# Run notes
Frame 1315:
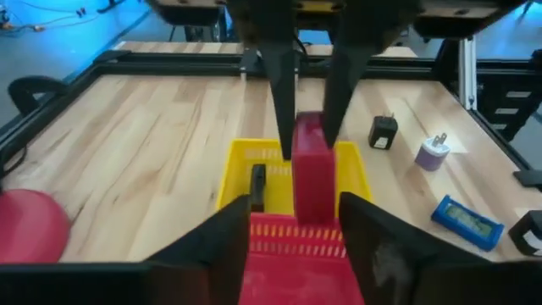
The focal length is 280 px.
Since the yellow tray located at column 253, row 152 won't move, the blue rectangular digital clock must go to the left in the image to meet it.
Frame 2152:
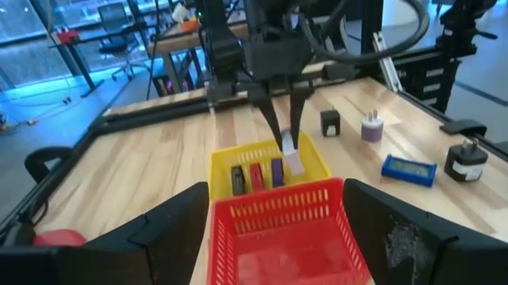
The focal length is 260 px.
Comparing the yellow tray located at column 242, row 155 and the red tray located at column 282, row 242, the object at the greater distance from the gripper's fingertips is the yellow tray.
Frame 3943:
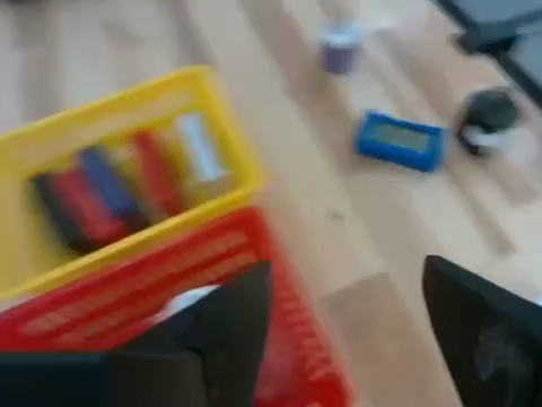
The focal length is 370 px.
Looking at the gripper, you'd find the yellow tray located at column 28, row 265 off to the left in this shot.
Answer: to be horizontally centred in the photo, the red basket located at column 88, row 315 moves right.
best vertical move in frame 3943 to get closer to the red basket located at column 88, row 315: down
